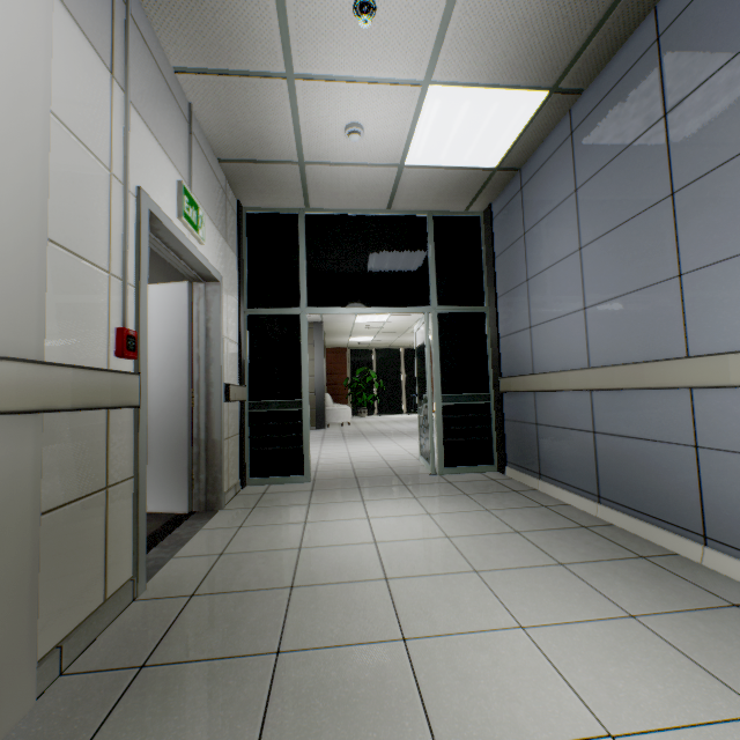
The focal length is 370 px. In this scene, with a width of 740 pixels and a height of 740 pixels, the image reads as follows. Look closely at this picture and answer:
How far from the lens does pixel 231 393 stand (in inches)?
144

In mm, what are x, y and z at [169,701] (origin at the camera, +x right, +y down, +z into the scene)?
(-666, 1100, 1229)

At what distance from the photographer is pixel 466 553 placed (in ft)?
7.47

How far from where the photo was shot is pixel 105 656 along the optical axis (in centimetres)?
146

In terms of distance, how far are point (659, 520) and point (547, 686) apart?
1.63m

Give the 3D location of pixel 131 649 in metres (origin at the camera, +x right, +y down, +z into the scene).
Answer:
(-0.96, 1.13, 1.49)

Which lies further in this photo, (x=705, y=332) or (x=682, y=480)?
(x=682, y=480)

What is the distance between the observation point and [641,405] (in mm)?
2432

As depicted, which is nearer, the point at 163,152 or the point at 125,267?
the point at 125,267

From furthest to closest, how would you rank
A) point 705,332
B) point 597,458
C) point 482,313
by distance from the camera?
point 482,313
point 597,458
point 705,332

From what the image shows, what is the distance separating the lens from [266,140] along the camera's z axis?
3.31 meters

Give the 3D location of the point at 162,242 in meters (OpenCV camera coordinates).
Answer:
(-1.44, -0.89, 2.56)

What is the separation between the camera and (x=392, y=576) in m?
2.02

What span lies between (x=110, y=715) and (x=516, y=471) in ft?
12.4

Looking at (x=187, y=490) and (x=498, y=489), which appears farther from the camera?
(x=498, y=489)

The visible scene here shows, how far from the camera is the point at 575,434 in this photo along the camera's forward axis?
10.2 feet

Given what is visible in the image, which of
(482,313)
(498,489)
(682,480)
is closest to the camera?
(682,480)

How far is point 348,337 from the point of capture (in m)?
14.6

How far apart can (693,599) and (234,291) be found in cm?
426

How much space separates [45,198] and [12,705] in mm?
1670

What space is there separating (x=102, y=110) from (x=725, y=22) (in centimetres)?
310

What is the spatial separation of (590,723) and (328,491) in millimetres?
2960

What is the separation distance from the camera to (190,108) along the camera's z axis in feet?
9.37
